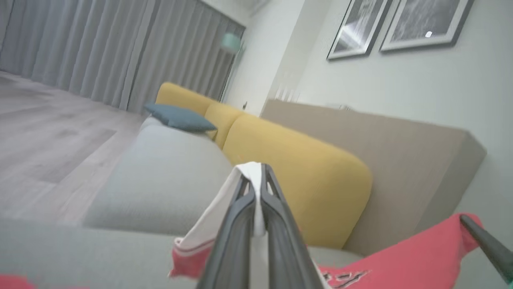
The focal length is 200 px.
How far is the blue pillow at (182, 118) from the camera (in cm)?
165.6
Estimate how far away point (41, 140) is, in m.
1.231
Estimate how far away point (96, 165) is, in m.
1.228
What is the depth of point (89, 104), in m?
2.522
